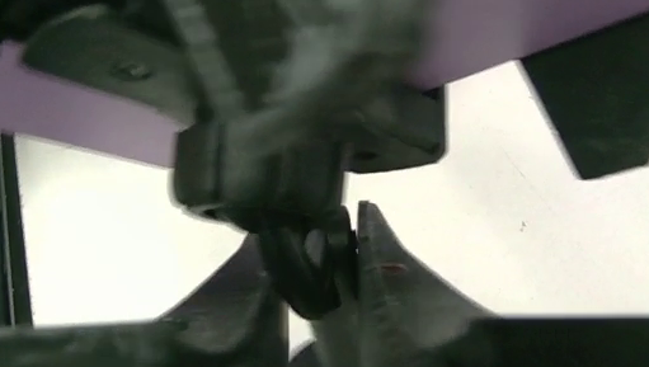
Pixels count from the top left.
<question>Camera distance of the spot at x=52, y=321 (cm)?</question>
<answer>Roughly 41.5cm</answer>
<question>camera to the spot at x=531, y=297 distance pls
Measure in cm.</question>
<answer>Roughly 45.4cm</answer>
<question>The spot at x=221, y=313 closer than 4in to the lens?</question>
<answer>Yes</answer>
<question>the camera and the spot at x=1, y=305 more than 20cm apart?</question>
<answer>Yes</answer>
